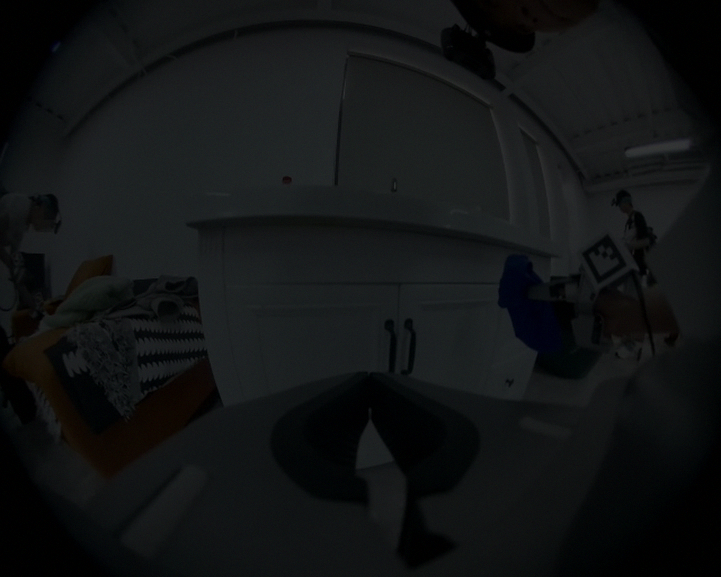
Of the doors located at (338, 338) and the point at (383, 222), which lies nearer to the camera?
The point at (383, 222)
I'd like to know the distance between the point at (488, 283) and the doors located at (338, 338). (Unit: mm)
351 mm
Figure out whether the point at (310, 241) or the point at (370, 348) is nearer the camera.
The point at (310, 241)
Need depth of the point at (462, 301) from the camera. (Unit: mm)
328 mm
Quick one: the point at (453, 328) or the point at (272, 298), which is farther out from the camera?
The point at (453, 328)
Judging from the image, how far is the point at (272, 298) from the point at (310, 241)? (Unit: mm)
105 mm
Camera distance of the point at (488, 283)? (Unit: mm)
342 mm
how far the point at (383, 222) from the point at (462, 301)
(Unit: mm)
235 mm
